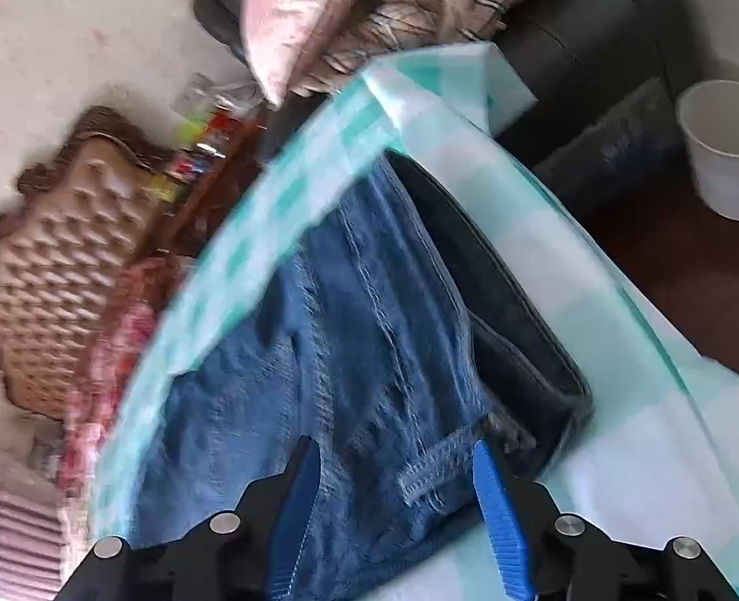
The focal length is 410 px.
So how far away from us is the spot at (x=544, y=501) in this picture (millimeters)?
78 mm
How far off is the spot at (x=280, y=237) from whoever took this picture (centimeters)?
40 cm
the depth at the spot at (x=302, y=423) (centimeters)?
20 cm
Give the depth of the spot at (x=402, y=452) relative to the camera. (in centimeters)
15 cm
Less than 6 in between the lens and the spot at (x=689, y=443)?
Yep
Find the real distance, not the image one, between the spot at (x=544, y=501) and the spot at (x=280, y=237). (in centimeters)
36 cm
